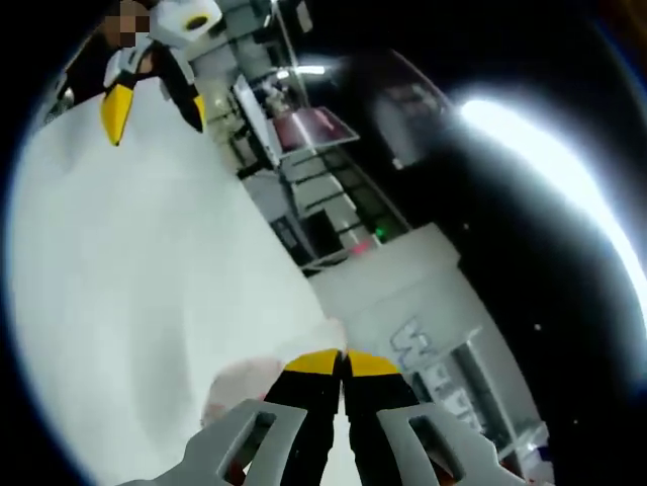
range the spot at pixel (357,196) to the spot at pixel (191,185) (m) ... 4.36
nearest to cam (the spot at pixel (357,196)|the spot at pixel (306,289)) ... spot at pixel (306,289)
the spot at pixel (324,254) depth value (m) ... 3.01
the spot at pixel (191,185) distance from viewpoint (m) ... 0.29
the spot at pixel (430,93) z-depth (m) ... 0.58
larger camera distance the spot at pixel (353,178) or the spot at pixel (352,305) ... spot at pixel (353,178)
